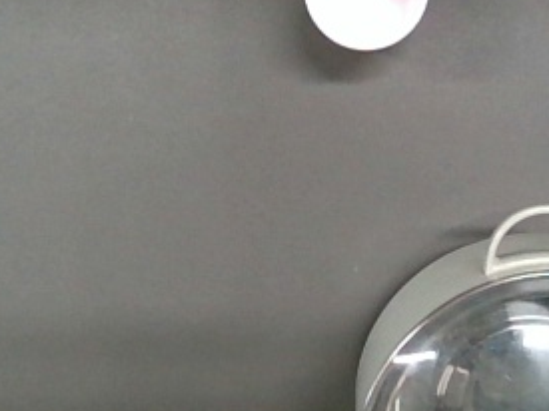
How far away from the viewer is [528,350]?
543 millimetres

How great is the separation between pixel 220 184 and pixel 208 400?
170mm

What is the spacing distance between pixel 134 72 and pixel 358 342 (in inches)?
10.28

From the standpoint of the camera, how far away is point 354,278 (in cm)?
58.0

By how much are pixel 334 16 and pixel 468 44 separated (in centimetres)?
9.9

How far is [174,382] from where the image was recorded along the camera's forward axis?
608 mm

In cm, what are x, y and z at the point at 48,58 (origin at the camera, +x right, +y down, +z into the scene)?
(-16.4, -10.7, 59.3)

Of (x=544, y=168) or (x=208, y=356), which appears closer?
(x=544, y=168)

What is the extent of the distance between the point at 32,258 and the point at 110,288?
64 mm

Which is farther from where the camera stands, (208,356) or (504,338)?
(208,356)

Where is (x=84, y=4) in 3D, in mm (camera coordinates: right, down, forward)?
(-136, -145, 585)

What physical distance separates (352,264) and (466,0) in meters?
0.208

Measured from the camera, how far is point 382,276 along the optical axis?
576 millimetres

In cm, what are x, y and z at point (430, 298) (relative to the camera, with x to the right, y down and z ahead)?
(9.8, 5.8, 47.5)

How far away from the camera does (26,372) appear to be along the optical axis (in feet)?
2.047

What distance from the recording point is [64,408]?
624 millimetres

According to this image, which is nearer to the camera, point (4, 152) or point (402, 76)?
point (402, 76)

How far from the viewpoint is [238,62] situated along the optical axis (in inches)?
22.60

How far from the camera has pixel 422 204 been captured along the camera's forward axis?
56.7 centimetres

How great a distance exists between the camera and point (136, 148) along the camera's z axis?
0.591m

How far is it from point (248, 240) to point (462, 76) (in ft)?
0.650
